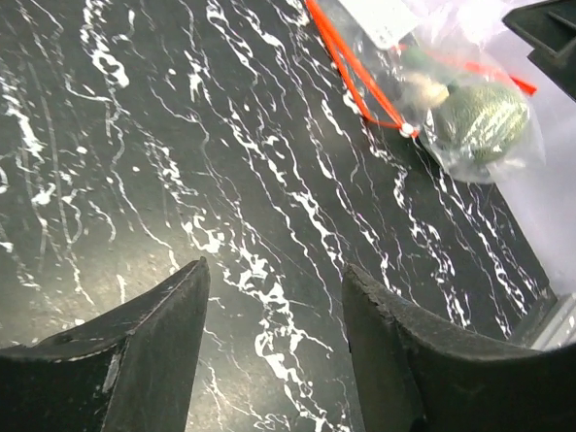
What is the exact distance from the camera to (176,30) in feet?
1.415

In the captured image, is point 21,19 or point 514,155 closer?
point 21,19

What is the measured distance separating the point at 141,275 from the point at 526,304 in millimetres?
593

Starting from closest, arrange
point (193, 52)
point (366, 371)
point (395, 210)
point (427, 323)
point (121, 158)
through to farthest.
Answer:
point (427, 323)
point (366, 371)
point (121, 158)
point (193, 52)
point (395, 210)

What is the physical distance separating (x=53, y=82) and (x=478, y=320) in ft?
1.940

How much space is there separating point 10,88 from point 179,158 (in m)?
0.154

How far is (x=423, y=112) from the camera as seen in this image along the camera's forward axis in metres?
0.551

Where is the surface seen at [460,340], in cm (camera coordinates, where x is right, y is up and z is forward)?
(3.4, -2.5, 7.5)

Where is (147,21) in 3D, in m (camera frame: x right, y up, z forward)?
(-0.155, 0.214, 0.416)

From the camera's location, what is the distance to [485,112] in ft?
1.698

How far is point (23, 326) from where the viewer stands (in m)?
0.277

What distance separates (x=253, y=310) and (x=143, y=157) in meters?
0.183

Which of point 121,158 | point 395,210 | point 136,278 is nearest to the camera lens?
point 136,278

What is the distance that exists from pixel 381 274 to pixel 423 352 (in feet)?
1.376

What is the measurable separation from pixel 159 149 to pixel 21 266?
6.28 inches

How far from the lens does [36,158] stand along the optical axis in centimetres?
31.7

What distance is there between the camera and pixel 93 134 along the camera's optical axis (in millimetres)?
348

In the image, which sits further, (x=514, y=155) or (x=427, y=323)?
(x=514, y=155)

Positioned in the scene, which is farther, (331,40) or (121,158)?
(331,40)

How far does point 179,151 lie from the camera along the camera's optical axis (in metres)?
0.387

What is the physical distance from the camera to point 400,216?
0.525 metres

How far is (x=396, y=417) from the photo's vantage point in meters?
0.081

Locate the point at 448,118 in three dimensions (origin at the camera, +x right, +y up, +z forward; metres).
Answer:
(0.225, 0.136, 0.540)
